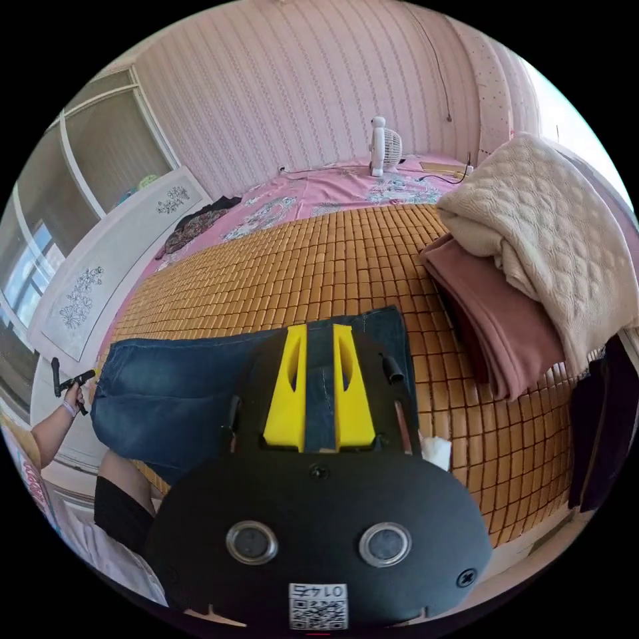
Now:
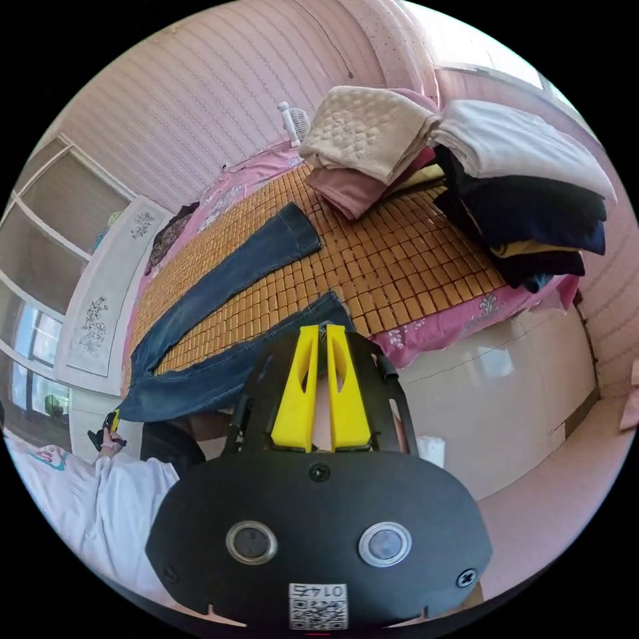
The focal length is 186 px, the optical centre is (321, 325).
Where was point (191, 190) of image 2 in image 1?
[238, 181]
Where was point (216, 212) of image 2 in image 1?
[254, 223]
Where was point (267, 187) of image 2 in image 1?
[333, 218]
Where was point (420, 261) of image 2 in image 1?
[531, 483]
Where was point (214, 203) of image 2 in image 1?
[256, 208]
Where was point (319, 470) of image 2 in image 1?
on the gripper
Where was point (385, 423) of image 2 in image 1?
on the gripper
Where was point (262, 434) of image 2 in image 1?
on the gripper
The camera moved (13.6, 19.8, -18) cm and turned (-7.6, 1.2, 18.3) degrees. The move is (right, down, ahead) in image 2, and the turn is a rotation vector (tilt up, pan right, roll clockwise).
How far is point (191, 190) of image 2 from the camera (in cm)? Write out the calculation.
Same point in image 1: (238, 181)
Lens distortion: too large to triangulate
Estimated depth ≈ 120.7 cm
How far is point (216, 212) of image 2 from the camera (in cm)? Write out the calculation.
Same point in image 1: (254, 223)
Lens distortion: too large to triangulate
Estimated depth ≈ 75.8 cm
